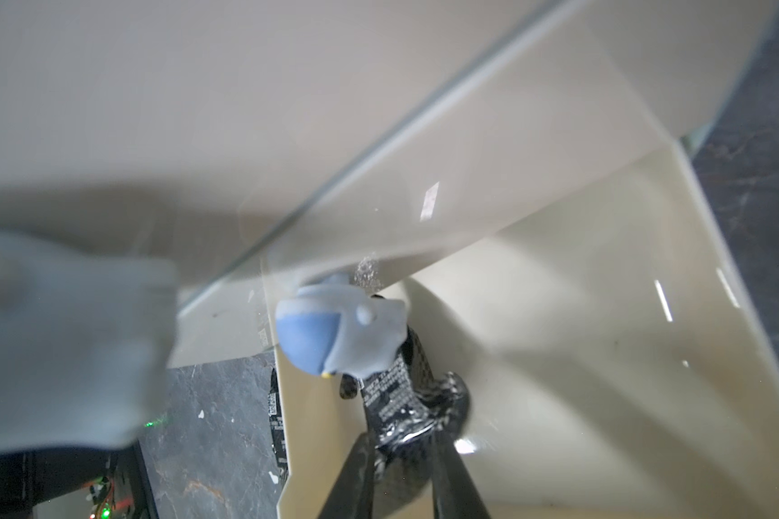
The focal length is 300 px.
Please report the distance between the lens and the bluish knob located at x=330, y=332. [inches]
2.7in

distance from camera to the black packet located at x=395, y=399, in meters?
0.139m

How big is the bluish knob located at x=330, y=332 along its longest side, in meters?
0.032m

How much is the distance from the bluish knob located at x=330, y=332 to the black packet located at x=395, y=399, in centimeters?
8.4cm

